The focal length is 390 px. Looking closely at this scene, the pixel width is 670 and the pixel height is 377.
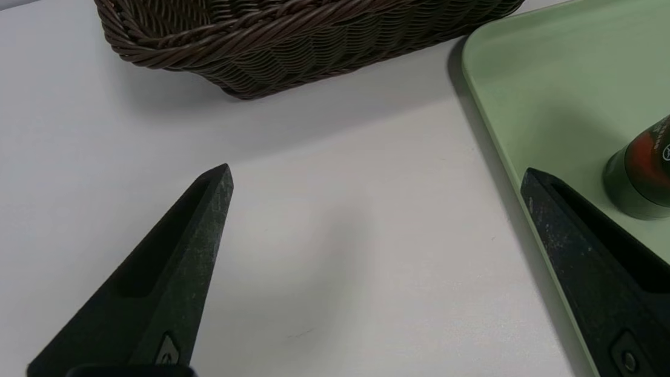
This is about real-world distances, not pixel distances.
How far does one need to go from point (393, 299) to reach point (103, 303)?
186mm

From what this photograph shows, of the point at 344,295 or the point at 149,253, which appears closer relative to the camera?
the point at 149,253

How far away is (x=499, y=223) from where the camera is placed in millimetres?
242

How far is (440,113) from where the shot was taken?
275mm

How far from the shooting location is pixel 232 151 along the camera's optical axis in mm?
284

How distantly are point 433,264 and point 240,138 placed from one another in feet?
0.530

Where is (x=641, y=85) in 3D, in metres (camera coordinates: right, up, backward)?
(0.212, 0.071, -0.262)

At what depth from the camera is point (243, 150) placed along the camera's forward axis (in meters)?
0.284

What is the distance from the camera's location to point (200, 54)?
0.640 feet

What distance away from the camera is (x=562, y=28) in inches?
11.24

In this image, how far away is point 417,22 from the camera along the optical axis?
0.252 metres

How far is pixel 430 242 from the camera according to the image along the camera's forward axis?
0.243 metres

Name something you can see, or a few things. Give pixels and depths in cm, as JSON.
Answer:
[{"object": "white table", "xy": [334, 242], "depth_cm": 25.1}]

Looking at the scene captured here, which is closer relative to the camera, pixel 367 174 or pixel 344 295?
pixel 344 295

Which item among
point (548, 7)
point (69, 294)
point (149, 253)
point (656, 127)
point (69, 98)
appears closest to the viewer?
point (149, 253)

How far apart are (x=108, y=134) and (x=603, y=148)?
1.164 feet

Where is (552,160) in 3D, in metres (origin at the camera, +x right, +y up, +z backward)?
(0.143, 0.018, -0.251)

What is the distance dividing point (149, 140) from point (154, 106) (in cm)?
3.0
